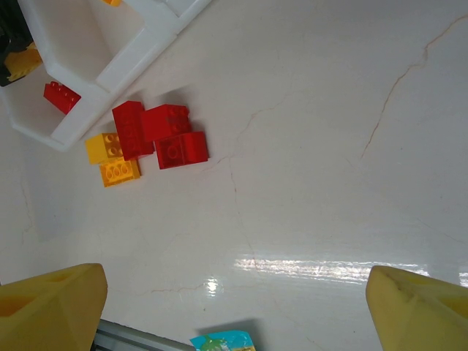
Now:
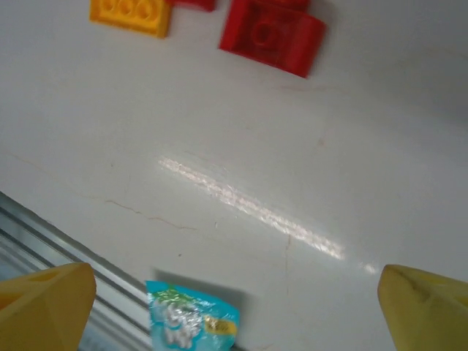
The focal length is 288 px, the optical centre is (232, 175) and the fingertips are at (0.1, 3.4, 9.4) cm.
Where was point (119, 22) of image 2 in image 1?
[117, 181]
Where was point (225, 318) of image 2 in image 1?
[246, 345]
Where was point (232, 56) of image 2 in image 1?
[167, 169]
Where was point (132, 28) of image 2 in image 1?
[123, 180]
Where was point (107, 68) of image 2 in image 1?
[121, 208]
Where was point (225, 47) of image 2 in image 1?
[161, 167]
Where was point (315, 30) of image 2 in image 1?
[196, 137]
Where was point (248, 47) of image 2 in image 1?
[171, 161]
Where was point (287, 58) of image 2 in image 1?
[188, 157]
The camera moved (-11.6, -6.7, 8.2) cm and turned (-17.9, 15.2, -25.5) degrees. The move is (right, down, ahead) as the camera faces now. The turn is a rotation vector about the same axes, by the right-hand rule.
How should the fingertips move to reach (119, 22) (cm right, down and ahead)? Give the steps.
Match in image 1: (117, 181)
Lens distortion: small
With the camera's turn undone = (117, 181) rotated by (17.9, -15.2, 25.5) degrees = (37, 0)
Shift in x = 37 - 119 = -82 px
Pixels from centre = 37 - 232 = -195 px
Depth = (focal length * move right - pixels from centre * move ahead) / shift = (288 * (-11.6) - (-195) * 8.2) / (-82) = (-3340.8 - (-1599)) / (-82) = -1741.8 / (-82) = 21.2 cm
Right of the camera ~ -8.4 cm
Down from the camera ~ -11.4 cm
Offset = (right, down, depth) - fingertips = (-8.4, -11.4, 21.2) - (0.1, 3.4, 9.4) = (-8.5, -14.8, 11.8) cm
Between the fingers? no
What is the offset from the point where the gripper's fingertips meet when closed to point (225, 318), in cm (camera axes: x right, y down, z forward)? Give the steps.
Match in image 1: (246, 345)
Lens distortion: small
With the camera's turn undone = (246, 345) rotated by (17.9, -15.2, 25.5) degrees = (122, 221)
Shift in x = 122 - 225 = -103 px
Pixels from centre = 122 - 232 = -110 px
Depth = (focal length * move right - pixels from centre * move ahead) / shift = (288 * (-11.6) - (-110) * 8.2) / (-103) = (-3340.8 - (-902)) / (-103) = -2438.8 / (-103) = 23.7 cm
Right of the camera = (x - centre x) * depth / focal length = (225 - 232) * 23.7 / 288 = -0.6 cm
Down from the camera = (y - centre y) * depth / focal length = (318 - 175) * 23.7 / 288 = 11.8 cm
Offset = (right, down, depth) - fingertips = (-0.6, 11.8, 23.7) - (0.1, 3.4, 9.4) = (-0.7, 8.4, 14.3) cm
Between the fingers? no
